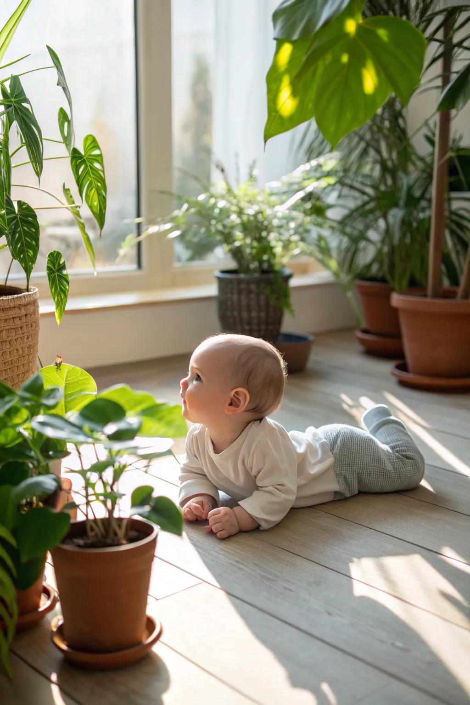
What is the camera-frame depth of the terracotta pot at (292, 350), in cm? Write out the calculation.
Edge pixels: (293, 333), (293, 373)
True size across the line of sight ≈ 15.3 cm
Size in pixels = 373 − 333 = 40 px
Focal length ≈ 770 px
Distance = focal length × true size ÷ size in pixels = 770 × 15.3 ÷ 40 = 294.5 cm
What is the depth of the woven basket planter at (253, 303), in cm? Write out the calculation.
Edge pixels: (217, 306), (289, 306)
True size across the line of sight ≈ 27.8 cm
Size in pixels = 289 − 217 = 72 px
Distance = focal length × true size ÷ size in pixels = 770 × 27.8 ÷ 72 = 297.3 cm
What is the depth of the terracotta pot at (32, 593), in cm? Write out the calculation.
Edge pixels: (43, 570), (19, 616)
True size across the line of sight ≈ 7.9 cm
Size in pixels = √((43 − 19)² + (616 − 570)²) = 52 px
Distance = focal length × true size ÷ size in pixels = 770 × 7.9 ÷ 52 = 117.0 cm
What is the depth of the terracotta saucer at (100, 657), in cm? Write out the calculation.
Edge pixels: (51, 639), (161, 636)
True size across the line of sight ≈ 15.2 cm
Size in pixels = √((161 − 51)² + (639 − 636)²) = 110 px
Distance = focal length × true size ÷ size in pixels = 770 × 15.2 ÷ 110 = 106.4 cm
